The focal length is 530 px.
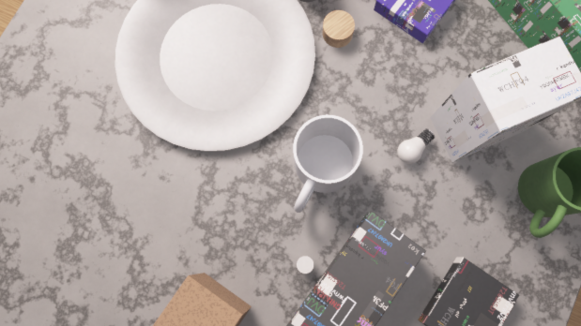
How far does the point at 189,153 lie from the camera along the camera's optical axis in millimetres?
679

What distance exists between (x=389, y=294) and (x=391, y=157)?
17.6 cm

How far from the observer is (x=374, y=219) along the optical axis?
23.40 inches

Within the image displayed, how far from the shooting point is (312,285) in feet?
2.12

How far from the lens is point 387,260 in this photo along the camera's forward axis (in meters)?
0.59

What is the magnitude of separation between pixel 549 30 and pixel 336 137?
0.29 m

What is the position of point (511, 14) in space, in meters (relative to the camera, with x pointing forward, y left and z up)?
(0.678, -0.287, 0.193)

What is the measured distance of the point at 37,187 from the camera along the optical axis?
26.65 inches

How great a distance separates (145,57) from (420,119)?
365mm

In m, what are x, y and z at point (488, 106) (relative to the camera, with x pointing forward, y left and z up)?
(0.504, -0.190, 0.054)

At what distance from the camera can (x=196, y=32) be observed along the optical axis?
70.3cm

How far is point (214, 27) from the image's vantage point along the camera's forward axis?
703mm

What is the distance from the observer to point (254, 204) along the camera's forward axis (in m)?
0.67

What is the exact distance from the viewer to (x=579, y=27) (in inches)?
23.23

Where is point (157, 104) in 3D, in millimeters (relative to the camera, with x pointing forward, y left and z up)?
(680, 169, 75)
